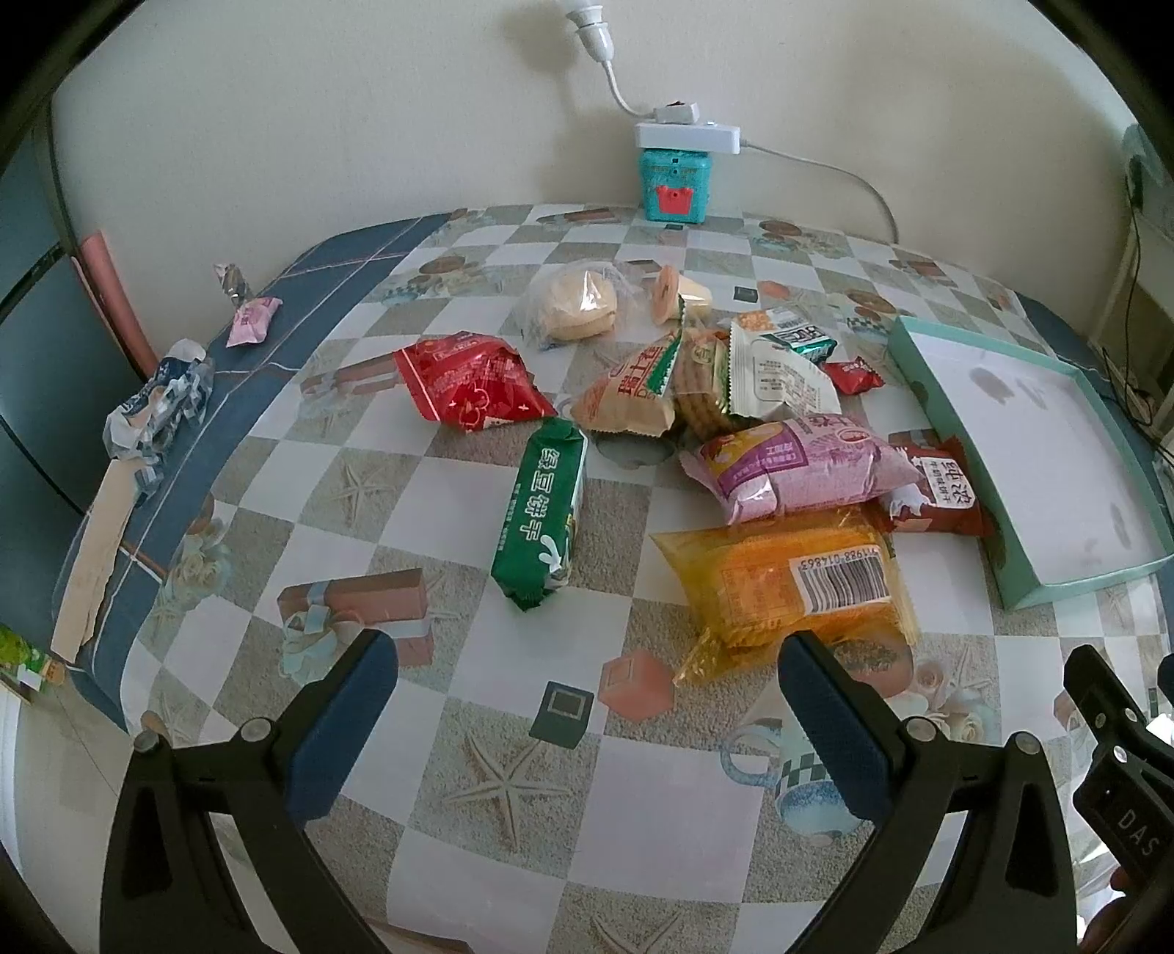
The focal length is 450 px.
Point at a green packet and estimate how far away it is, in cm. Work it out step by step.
Pixel: (541, 507)
Edge pixels: (508, 504), (576, 523)
Size in pixels = sqrt((576 - 508)^2 + (523 - 504)^2) = 71 px
True size ≈ 2.8 cm
Depth = focal length * true size / size in pixels = 450 * 2.8 / 71 = 17.7 cm
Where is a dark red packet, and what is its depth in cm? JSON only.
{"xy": [935, 487], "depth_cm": 18.4}
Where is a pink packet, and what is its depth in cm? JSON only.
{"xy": [799, 465], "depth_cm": 17.2}
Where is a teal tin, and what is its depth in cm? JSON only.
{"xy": [671, 184], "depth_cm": 40.3}
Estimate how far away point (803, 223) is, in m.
0.448
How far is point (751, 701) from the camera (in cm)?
16.1
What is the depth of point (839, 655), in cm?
16.8
